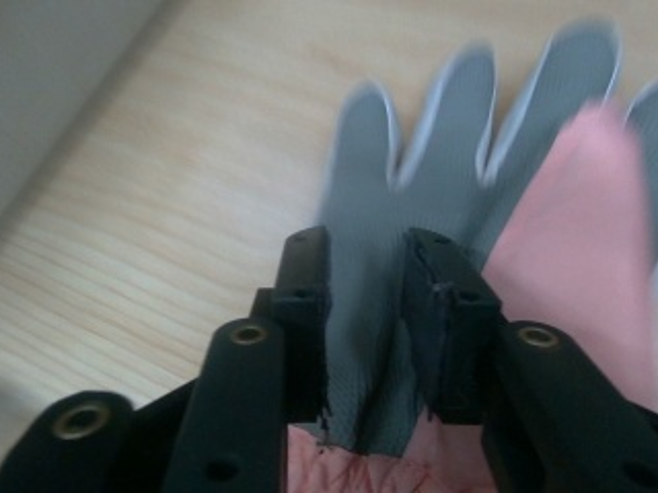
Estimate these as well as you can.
**How far away does point (652, 325) sit from the point where this was shot? Measure in centimeters.**
13

**Can you estimate how far point (652, 325) is from point (7, 103)? Measure in centimeters.**
24

**Could you figure out which of point (482, 370) and point (550, 235) is farther away?**
point (550, 235)

**Judging from the image, how far is point (482, 370) from point (550, 235)? Measure in centimeters.**
7

**Tell me the distance between the camera and point (118, 204). Measure in centimeters.**
19

**I'm trying to figure out how much farther back point (7, 103) is than point (389, 370). Any idea? Measure in centimeters.**
6

**Can you tell how far point (465, 130) is from the camera? Measure in centimeters.**
16

